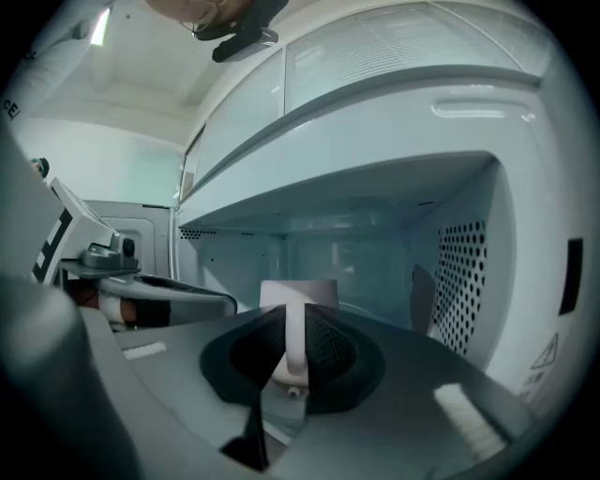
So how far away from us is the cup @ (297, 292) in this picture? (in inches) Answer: Around 4 in.
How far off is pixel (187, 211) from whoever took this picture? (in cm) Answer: About 16 cm.
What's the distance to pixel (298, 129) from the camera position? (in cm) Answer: I'd say 7 cm.
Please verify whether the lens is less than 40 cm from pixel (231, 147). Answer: no
